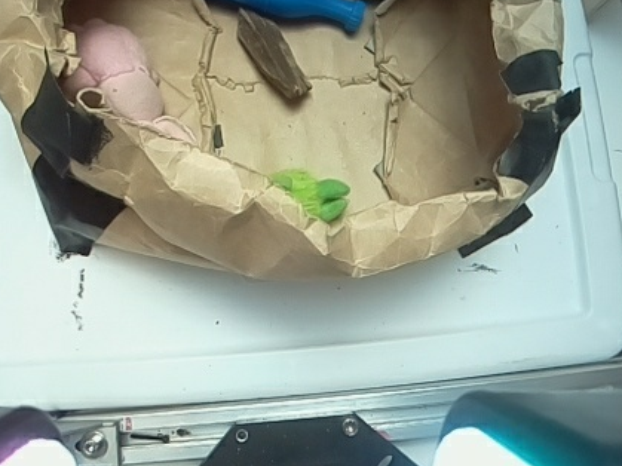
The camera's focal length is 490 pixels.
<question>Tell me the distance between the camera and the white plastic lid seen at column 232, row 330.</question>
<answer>Approximately 28.2 centimeters.</answer>
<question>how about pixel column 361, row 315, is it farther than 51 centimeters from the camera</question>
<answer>no</answer>
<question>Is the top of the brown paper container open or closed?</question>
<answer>Open</answer>
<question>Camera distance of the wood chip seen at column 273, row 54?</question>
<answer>Depth: 29.2 centimeters.</answer>
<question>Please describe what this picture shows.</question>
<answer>The picture shows a crumpled brown paper container with black tape on its sides, resting on a white plastic surface and holding a pink soft item, a piece of brown wood, a small green fuzzy object and a blue object.</answer>
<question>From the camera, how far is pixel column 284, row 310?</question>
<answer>Roughly 28.7 centimeters.</answer>
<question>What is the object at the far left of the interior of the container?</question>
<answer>A pink soft toy</answer>
